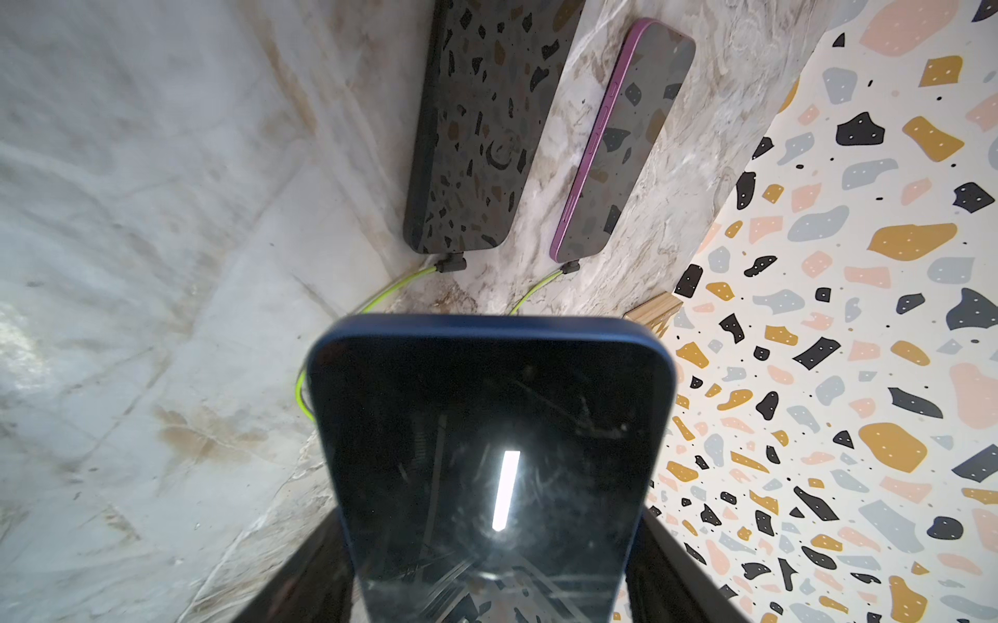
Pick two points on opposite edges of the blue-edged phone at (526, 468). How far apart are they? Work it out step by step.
True size ≈ 6.7 cm
Edge pixels: (329, 468), (652, 468)
Size in pixels = 652 - 329 = 323 px
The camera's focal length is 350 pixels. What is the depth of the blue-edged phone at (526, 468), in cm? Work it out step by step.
Depth = focal length · true size / size in pixels = 350 · 6.7 / 323 = 7.3 cm
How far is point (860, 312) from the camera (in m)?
0.444
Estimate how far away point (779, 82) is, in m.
0.365
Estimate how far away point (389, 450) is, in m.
0.072
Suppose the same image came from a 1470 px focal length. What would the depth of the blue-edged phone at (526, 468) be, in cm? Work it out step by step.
Depth = focal length · true size / size in pixels = 1470 · 6.7 / 323 = 30.5 cm
